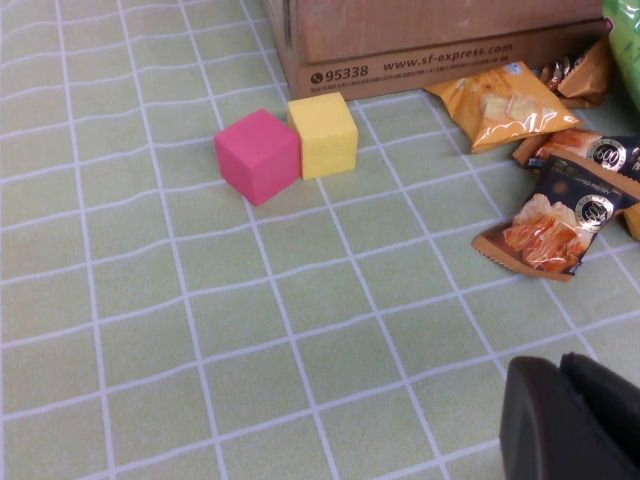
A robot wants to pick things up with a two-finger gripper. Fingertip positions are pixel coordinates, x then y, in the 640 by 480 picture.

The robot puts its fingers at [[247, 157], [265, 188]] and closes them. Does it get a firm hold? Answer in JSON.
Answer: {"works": false, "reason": "too_narrow"}

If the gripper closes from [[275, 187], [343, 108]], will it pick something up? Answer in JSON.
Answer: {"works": false, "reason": "finger_hits_object"}

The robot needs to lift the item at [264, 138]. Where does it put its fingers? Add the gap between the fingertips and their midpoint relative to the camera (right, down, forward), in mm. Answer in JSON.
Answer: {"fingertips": [[208, 145], [293, 209]], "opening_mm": 80, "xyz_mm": [-43, -46, 385]}

